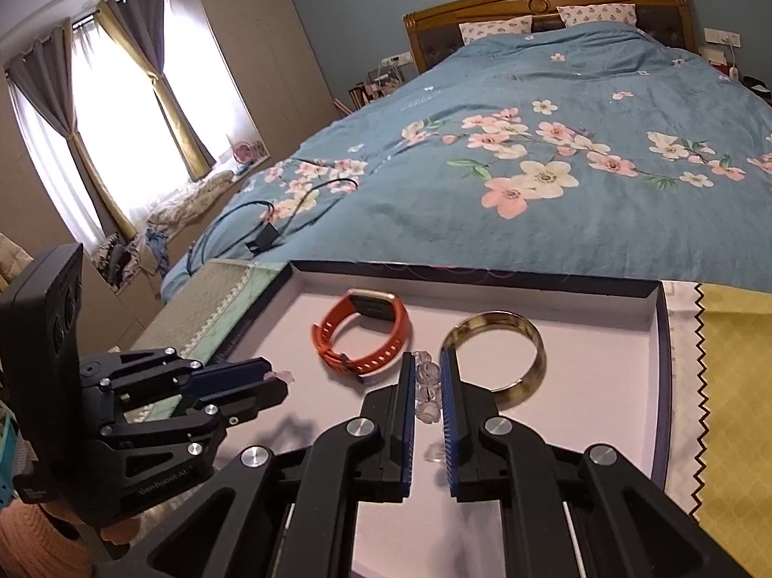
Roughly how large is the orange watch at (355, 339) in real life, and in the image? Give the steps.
Real size ≈ 6.5 cm
Edge pixels: (329, 366), (398, 297)
Size in pixels = √((398 − 329)² + (366 − 297)²) = 98 px
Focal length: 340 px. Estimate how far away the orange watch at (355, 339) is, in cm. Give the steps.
Depth = focal length × real size / size in pixels = 340 × 6.5 / 98 = 22.6 cm
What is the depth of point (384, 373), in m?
0.210
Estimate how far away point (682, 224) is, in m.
0.316
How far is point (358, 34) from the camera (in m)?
2.041
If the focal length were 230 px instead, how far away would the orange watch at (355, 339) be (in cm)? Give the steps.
Depth = focal length × real size / size in pixels = 230 × 6.5 / 98 = 15.3 cm
